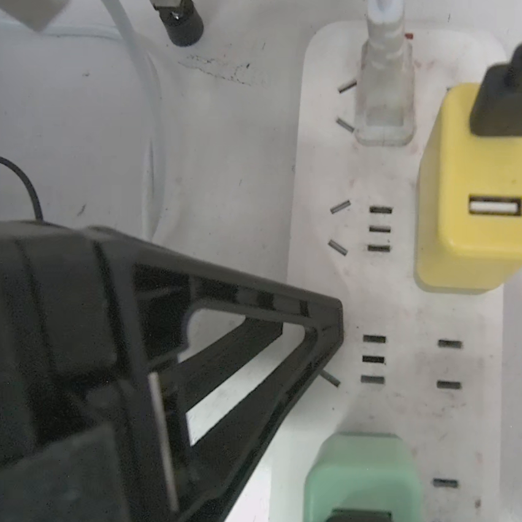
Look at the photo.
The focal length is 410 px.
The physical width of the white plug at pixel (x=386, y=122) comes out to 0.6 in.
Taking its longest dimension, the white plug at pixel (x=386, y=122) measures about 1.7 in.
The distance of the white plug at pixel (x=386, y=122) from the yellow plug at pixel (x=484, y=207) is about 2.5 in.
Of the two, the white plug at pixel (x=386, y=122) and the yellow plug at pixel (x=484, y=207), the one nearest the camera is the yellow plug.
